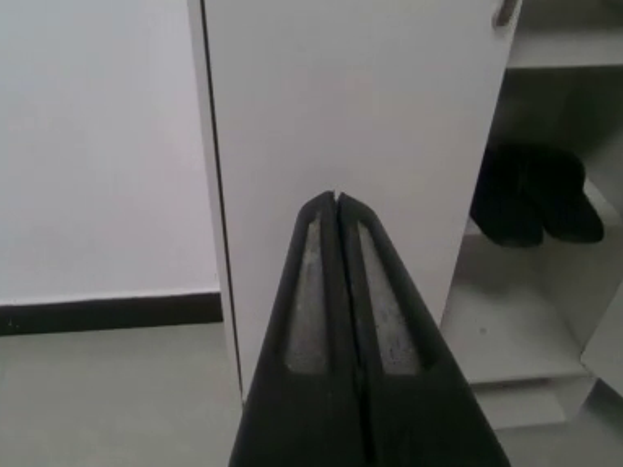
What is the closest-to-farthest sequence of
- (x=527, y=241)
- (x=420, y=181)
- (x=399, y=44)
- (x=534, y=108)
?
1. (x=399, y=44)
2. (x=420, y=181)
3. (x=527, y=241)
4. (x=534, y=108)

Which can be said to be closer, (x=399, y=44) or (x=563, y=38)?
(x=399, y=44)

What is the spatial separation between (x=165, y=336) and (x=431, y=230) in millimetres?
533

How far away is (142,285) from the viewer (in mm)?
829

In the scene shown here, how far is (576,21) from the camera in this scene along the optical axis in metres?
0.565

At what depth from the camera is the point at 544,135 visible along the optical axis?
0.749 m

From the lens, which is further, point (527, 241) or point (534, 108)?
point (534, 108)

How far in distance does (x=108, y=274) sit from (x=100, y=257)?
34 millimetres

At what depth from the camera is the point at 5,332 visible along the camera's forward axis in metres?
0.839

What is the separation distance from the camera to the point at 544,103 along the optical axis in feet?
2.381

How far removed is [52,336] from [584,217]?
2.589 feet

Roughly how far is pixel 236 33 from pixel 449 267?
30.5cm

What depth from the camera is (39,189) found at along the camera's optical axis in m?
0.704

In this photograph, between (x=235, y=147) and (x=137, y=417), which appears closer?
(x=235, y=147)

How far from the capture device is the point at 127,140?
677 mm

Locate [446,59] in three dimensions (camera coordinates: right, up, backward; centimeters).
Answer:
(9.8, 12.7, -39.3)

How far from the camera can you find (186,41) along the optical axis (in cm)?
60.8

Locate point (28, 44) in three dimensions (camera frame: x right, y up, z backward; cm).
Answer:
(-32.1, 21.4, -59.0)

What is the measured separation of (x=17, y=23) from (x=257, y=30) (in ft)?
1.238

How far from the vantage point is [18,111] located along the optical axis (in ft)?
2.084

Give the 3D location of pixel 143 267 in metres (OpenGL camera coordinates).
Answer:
(-0.257, -0.053, -0.808)

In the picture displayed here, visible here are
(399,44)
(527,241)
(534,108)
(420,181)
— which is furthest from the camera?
(534,108)

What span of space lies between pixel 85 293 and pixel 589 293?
0.723 meters
